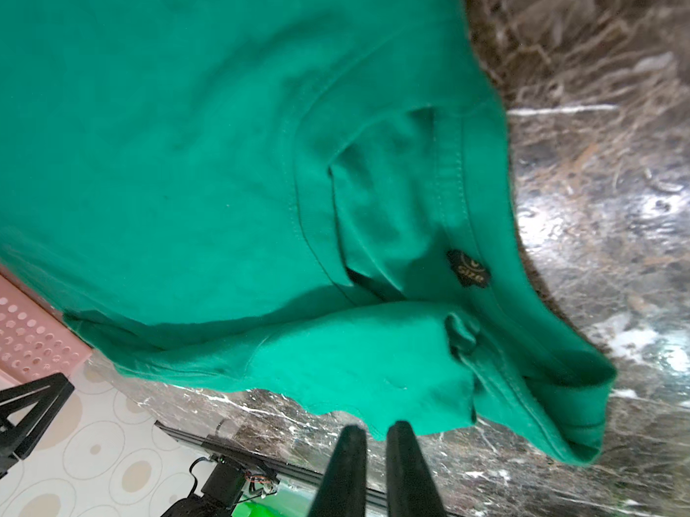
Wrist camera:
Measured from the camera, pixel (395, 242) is 13cm away.
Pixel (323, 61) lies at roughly 11cm from the camera.
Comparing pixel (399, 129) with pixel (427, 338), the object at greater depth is pixel (427, 338).
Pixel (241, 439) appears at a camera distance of 56cm.
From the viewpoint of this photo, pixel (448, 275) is 14cm away.
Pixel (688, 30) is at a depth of 7cm.
